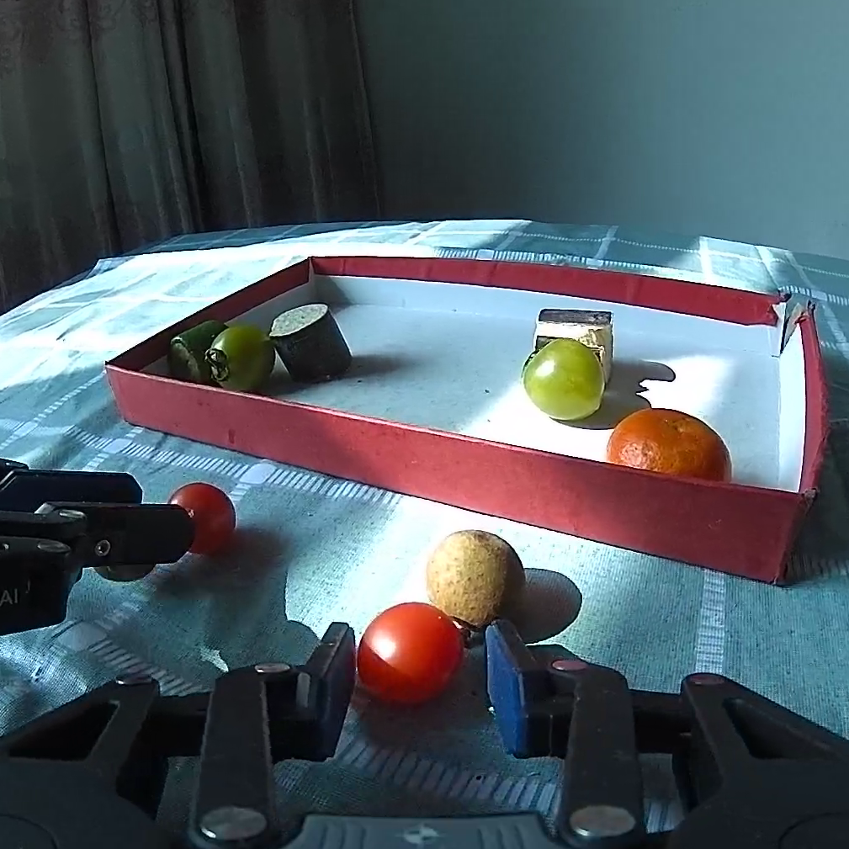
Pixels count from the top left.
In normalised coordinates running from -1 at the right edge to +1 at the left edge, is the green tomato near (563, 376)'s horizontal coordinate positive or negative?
Negative
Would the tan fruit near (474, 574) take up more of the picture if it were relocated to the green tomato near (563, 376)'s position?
No
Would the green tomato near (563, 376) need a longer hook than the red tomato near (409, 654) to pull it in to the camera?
Yes
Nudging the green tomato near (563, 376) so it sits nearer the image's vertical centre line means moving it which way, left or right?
Left
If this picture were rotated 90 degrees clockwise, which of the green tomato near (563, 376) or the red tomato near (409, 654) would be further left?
The red tomato
